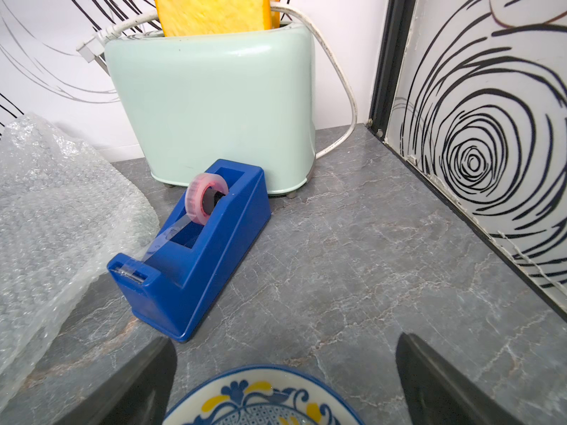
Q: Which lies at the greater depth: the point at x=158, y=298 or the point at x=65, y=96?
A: The point at x=65, y=96
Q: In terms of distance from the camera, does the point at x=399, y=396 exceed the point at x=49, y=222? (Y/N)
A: N
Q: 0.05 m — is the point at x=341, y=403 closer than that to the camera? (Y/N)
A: N
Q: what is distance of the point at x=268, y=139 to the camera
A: 0.261 m
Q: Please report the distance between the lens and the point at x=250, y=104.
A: 0.240 m
